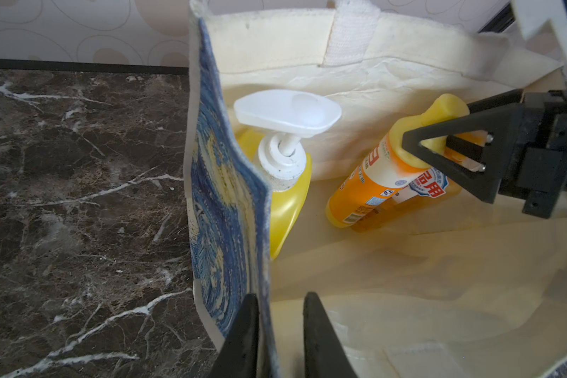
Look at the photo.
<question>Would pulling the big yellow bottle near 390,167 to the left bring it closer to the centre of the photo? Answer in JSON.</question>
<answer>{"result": "yes"}</answer>
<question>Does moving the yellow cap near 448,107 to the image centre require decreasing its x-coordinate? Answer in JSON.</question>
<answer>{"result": "yes"}</answer>
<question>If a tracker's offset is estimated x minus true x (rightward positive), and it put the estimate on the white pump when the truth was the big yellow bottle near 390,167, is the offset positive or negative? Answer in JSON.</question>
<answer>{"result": "negative"}</answer>
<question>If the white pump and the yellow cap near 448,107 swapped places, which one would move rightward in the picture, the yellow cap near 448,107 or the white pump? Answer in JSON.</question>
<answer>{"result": "the white pump"}</answer>
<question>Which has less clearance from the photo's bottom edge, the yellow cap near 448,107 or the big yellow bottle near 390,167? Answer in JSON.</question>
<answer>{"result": "the big yellow bottle"}</answer>
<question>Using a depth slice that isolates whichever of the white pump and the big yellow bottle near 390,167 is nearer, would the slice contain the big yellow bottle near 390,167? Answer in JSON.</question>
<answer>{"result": "no"}</answer>
